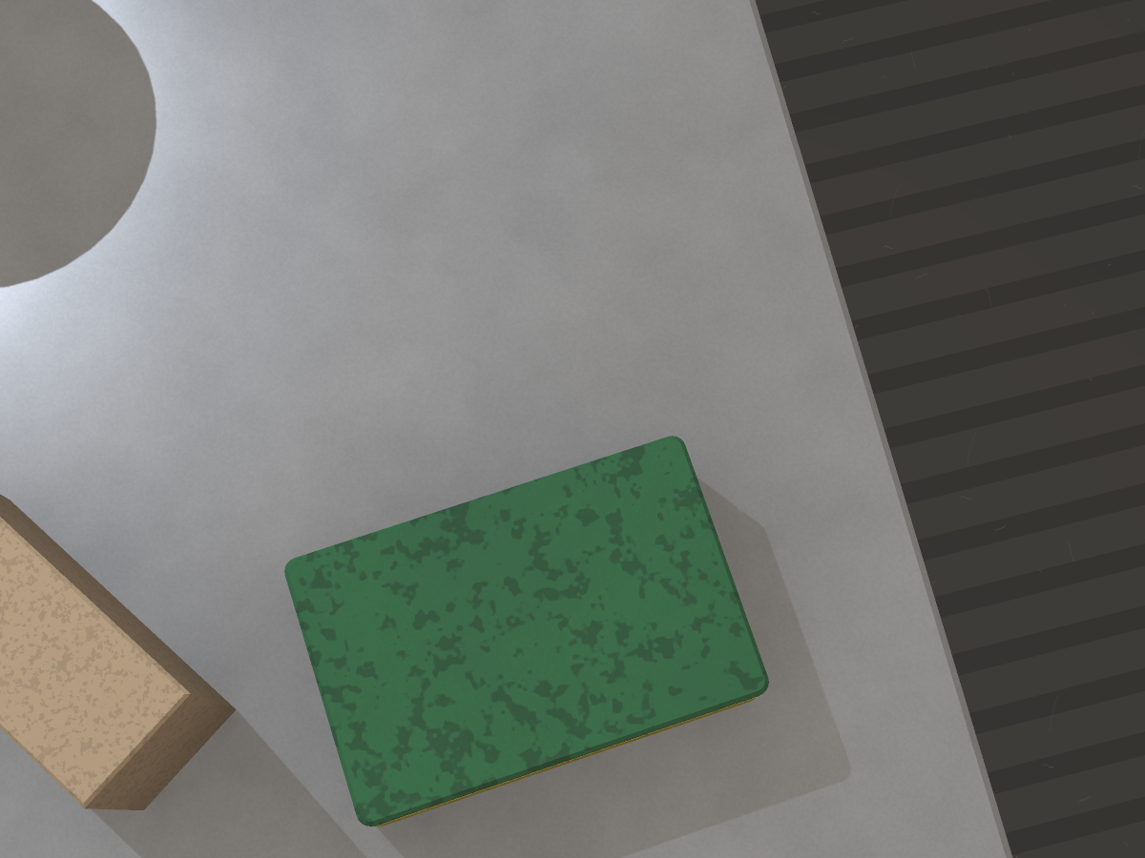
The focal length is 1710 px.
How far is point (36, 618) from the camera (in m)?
0.36
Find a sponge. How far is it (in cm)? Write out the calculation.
Location: (524, 631)
Edges: (322, 697), (726, 562)
Size in pixels = √((726 - 322)² + (697 - 562)²) = 426 px
True size ≈ 9.7 cm
Distance from the camera = focal length × true size / size in pixels = 1710 × 9.7 / 426 = 38.9 cm
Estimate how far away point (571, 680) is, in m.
0.39
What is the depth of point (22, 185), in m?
0.44
